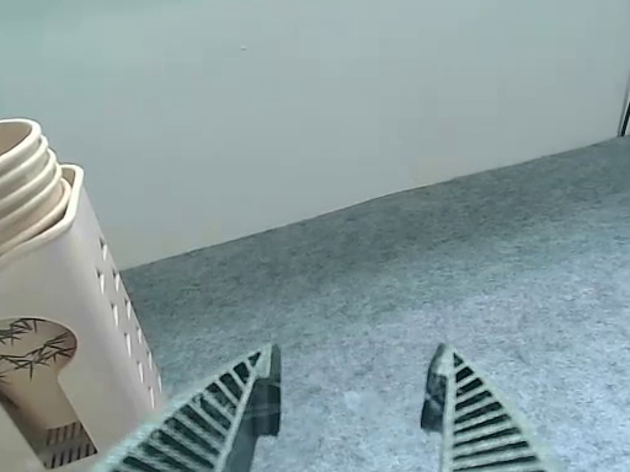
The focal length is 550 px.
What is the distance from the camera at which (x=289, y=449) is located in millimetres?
288

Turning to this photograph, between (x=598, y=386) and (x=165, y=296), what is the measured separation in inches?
12.05

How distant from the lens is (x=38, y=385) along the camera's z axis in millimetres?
215

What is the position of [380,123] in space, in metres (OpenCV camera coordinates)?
(0.057, -0.098, 0.487)

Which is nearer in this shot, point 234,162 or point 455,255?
point 455,255

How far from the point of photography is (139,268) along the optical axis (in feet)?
1.580

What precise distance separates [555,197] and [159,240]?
0.340 meters

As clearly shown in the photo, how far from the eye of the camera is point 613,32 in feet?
1.659

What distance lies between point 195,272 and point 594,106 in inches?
15.91

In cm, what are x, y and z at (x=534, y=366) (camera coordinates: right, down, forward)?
(12.3, 7.4, 31.0)

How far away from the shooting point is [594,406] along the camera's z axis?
0.281m

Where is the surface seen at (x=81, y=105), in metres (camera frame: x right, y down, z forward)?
(-0.174, -0.097, 0.418)

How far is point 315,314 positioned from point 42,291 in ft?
0.714

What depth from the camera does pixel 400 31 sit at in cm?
45.5

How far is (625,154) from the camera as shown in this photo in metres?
0.520

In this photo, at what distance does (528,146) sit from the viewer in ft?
1.755

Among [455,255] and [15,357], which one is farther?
[455,255]

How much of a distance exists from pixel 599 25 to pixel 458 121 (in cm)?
14.8

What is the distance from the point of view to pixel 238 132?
0.458 metres

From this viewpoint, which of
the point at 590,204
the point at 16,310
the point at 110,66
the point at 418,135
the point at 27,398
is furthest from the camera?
the point at 418,135

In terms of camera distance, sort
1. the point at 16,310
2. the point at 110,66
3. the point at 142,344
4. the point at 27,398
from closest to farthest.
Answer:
the point at 16,310 → the point at 27,398 → the point at 142,344 → the point at 110,66

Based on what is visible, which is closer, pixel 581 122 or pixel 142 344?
pixel 142 344

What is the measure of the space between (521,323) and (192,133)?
11.20 inches
